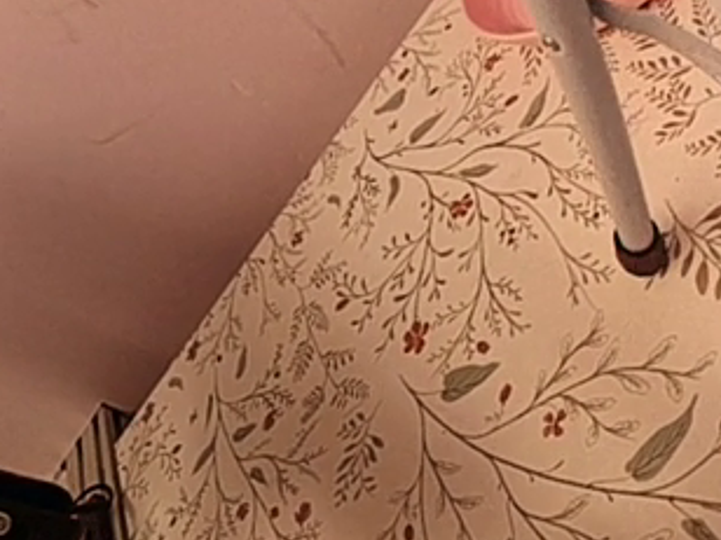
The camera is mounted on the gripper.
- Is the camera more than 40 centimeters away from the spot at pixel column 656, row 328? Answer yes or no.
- No
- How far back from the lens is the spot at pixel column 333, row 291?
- Looks like 45.9 centimeters.
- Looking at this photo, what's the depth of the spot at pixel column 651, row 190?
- Looks like 31.0 centimeters.
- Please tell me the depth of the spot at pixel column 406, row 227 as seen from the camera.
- About 43.4 centimeters.
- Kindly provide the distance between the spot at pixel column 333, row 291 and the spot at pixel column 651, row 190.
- About 20.6 centimeters apart.
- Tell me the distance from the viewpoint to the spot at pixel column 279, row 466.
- Close to 41.3 centimeters.
